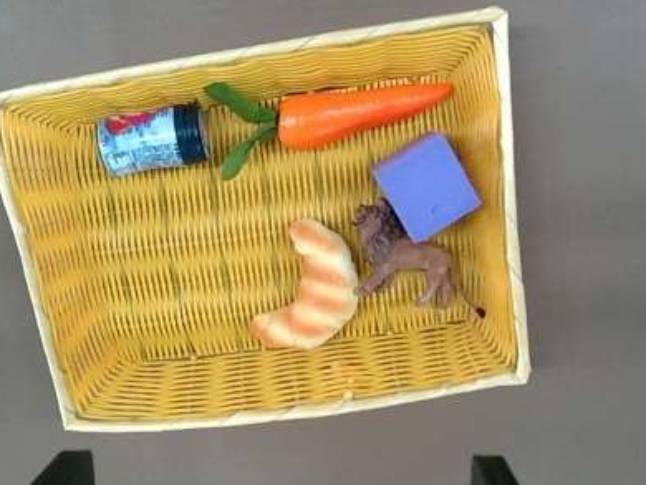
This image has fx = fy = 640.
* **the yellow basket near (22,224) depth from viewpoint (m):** 0.500
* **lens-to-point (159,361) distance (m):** 0.583
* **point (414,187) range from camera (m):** 0.480
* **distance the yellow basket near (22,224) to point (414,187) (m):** 0.304
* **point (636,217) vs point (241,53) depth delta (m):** 0.081
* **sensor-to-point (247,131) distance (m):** 0.529
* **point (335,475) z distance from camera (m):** 0.603
